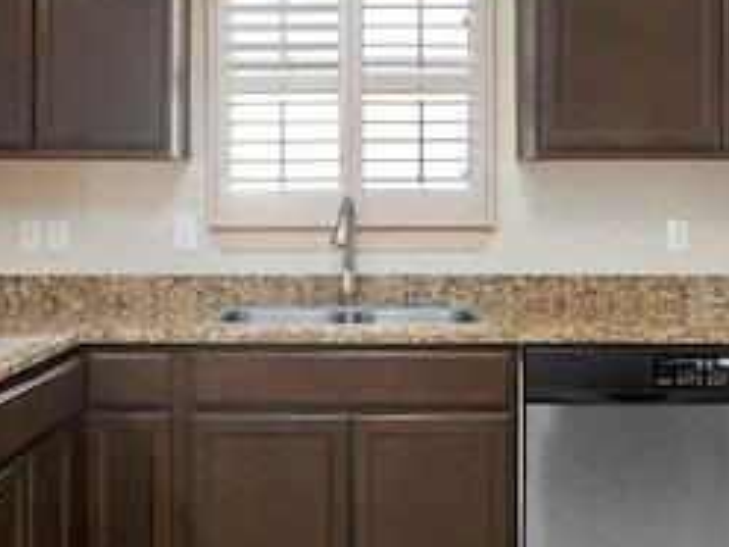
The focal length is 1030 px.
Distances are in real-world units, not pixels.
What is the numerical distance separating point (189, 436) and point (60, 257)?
993mm

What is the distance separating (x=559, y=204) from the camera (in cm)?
359

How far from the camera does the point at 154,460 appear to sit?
292 centimetres

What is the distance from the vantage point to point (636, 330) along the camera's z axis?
114 inches

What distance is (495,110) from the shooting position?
355 cm

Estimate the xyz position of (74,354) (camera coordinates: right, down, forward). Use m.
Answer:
(-0.80, 0.22, 2.86)

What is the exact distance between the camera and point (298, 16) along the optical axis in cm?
351

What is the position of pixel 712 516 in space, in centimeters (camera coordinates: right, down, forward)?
(96, 67, 291)

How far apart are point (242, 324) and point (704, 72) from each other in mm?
1628

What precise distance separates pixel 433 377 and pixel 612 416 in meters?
0.50

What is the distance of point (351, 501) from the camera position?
115 inches

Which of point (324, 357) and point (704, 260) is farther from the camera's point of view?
point (704, 260)

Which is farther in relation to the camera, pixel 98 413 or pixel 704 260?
pixel 704 260

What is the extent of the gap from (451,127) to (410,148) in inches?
6.3

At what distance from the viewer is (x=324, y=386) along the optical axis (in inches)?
114

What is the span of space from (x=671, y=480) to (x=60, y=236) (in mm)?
2122

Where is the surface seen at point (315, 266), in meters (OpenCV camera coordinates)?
(-0.17, -0.03, 3.58)

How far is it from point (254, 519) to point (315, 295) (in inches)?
34.4

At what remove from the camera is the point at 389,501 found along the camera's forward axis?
2.93 m

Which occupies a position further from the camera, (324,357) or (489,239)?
(489,239)

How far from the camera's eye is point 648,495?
2.90m
